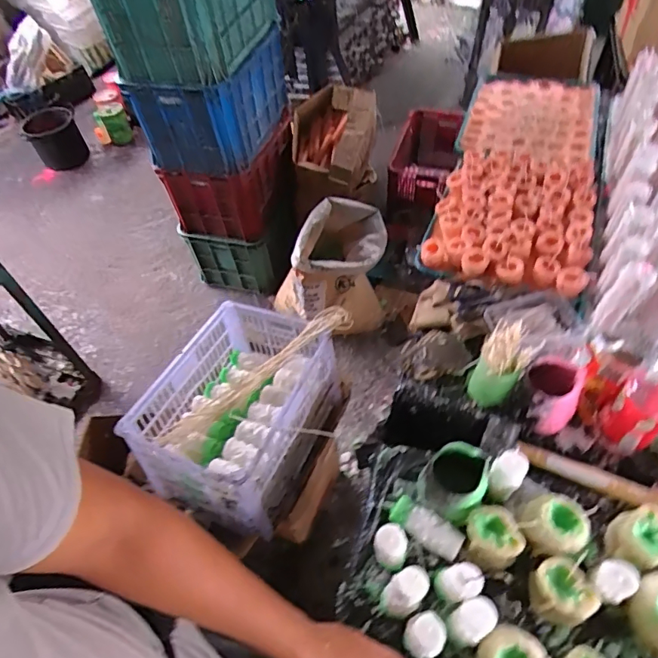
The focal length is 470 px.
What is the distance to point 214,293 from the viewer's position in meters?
1.87

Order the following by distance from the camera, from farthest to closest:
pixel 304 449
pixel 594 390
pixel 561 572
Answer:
pixel 304 449, pixel 594 390, pixel 561 572

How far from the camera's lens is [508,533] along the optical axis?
0.63 metres

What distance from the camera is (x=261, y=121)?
1.49 metres

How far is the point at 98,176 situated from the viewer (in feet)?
7.07

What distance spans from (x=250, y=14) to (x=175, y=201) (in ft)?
1.95

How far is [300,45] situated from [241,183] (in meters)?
1.21

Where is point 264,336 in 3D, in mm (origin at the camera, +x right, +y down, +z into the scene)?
(-153, 17, 1123)

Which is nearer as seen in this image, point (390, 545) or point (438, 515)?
point (390, 545)

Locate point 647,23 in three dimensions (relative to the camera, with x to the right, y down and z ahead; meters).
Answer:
(0.905, -0.868, 1.351)

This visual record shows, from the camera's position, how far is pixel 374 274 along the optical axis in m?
1.91

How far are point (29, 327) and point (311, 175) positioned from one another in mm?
1242

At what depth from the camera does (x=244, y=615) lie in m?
0.47

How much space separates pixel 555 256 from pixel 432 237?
9.55 inches

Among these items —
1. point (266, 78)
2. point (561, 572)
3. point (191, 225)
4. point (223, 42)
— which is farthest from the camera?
point (191, 225)

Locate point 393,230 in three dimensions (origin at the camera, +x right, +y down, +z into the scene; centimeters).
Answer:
(26.3, -40.2, 193.7)

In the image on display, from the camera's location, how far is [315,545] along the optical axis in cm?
134.9

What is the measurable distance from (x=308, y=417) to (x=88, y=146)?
6.900 feet

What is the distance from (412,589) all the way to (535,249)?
0.68 metres

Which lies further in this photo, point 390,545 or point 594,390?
point 594,390

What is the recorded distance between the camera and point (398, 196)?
1.97 meters

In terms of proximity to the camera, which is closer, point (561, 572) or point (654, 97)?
point (561, 572)

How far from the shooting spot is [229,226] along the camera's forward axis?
160.5cm
